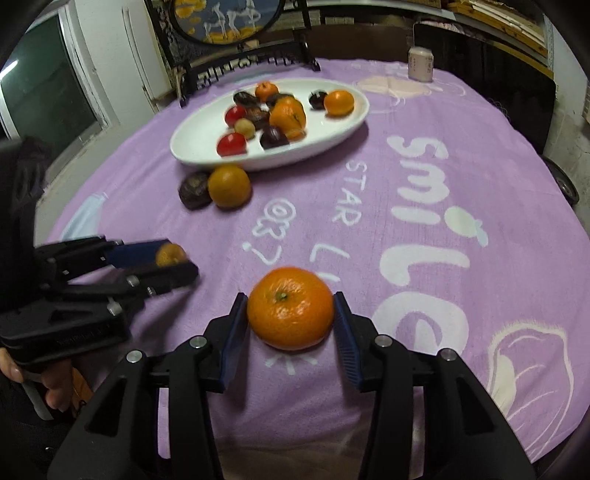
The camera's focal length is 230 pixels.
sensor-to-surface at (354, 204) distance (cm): 17.3
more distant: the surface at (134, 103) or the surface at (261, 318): surface at (134, 103)
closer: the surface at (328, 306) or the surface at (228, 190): surface at (328, 306)
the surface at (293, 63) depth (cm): 51.0
